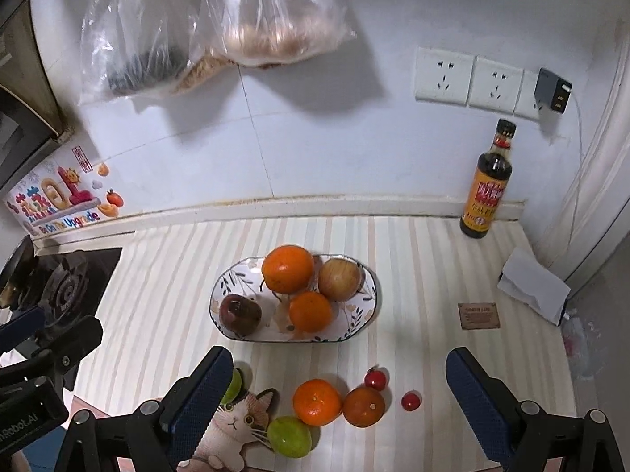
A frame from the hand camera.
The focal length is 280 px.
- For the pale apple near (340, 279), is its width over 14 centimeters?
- No.
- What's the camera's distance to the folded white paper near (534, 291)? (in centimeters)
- About 41 centimeters.
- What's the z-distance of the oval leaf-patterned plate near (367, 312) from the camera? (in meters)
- About 0.42 meters.
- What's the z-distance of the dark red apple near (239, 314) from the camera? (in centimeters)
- About 38 centimeters.
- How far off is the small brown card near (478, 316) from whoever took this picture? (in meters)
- About 0.42 meters.
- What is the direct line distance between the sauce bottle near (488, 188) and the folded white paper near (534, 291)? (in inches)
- About 8 inches.
